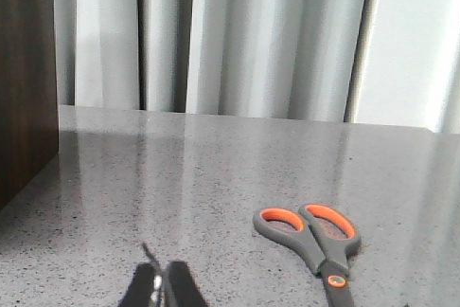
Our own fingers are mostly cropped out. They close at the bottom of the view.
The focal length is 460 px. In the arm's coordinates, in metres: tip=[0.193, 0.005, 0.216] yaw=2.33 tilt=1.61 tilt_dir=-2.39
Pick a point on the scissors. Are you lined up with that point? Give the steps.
Scissors: at (323, 268)
Going straight down, the gripper lands: below the image
Offset right in the image ≈ 0.106 m
Offset up in the image ≈ 0.175 m
Image right, in the arm's axes = (cos(yaw), sin(yaw)) = (cos(2.33), sin(2.33)) = (-0.688, 0.725)
Image up, in the arm's axes = (-sin(yaw), cos(yaw)) = (-0.725, -0.688)
Move = offset right × image right + offset up × image up = 0.106 × (-0.688, 0.725) + 0.175 × (-0.725, -0.688) = (-0.200, -0.044) m
New position = tip + move = (0.193, 0.005) + (-0.200, -0.044) = (-0.007, -0.039) m
Distance to move = √((-0.200)² + (-0.044)²) = 0.205 m
Lined up (within 0.02 m)? 0.205 ≥ 0.02, so no
